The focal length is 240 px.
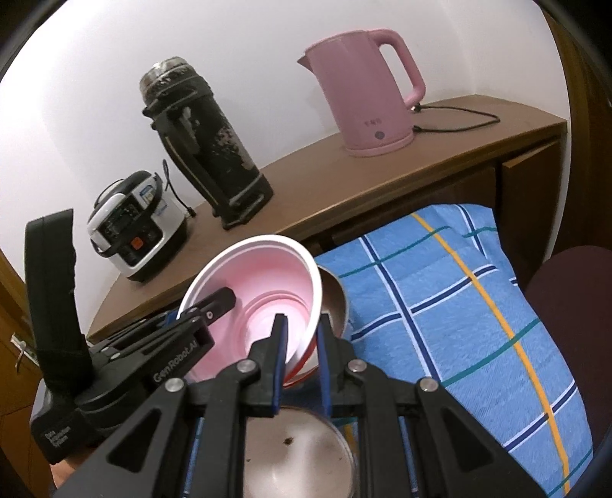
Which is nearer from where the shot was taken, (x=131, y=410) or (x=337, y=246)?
(x=131, y=410)

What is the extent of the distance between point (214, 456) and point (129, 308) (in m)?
0.498

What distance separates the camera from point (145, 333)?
0.482 ft

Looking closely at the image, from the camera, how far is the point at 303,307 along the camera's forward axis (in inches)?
6.67

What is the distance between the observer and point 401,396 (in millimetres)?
64

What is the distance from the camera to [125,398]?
0.202 feet

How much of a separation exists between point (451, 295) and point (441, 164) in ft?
0.653

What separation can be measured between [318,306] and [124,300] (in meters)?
0.558

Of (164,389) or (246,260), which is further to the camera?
(246,260)

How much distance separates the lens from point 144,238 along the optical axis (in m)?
0.397

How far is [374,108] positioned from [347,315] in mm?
342

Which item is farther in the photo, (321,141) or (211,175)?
(321,141)

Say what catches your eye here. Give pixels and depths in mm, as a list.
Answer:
- steel bowl (337, 302): 187 mm
- blue checked cloth (459, 306): 176 mm

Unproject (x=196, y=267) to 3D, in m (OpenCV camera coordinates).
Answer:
(-0.171, 0.008, 0.367)

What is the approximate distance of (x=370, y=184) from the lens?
0.305m

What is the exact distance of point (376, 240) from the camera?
289 millimetres

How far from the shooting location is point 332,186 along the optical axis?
13.67 inches

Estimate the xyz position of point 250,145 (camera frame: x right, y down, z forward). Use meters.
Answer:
(-0.136, -0.331, 0.598)
